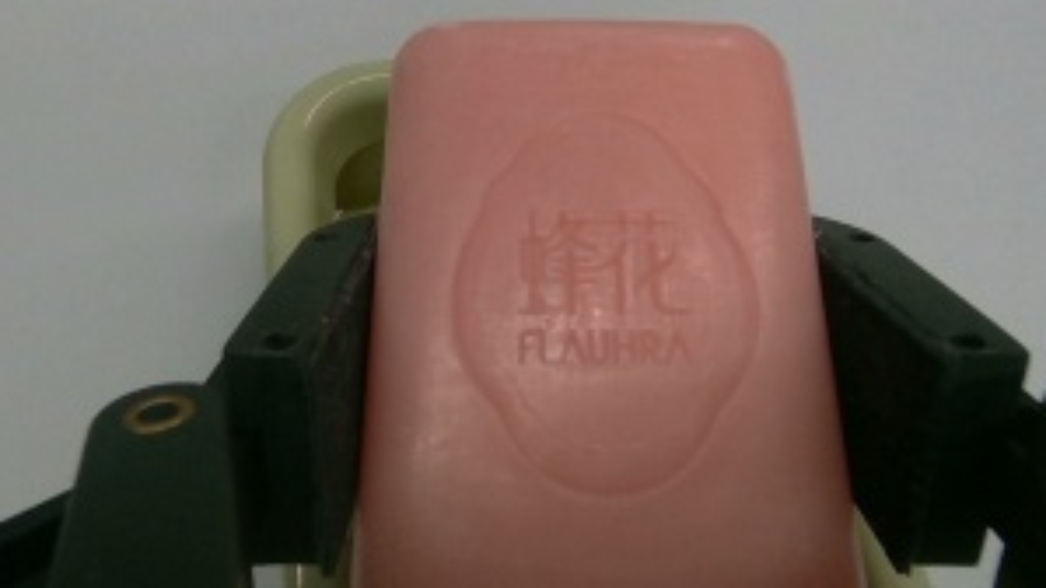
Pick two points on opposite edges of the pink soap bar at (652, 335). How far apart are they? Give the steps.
True size ≈ 4.9 cm
Endpoints: (372, 335), (823, 335)
Apparent size = 823 − 372 = 451 px
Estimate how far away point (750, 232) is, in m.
0.084
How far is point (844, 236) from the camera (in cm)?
9.1
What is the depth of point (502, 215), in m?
0.084
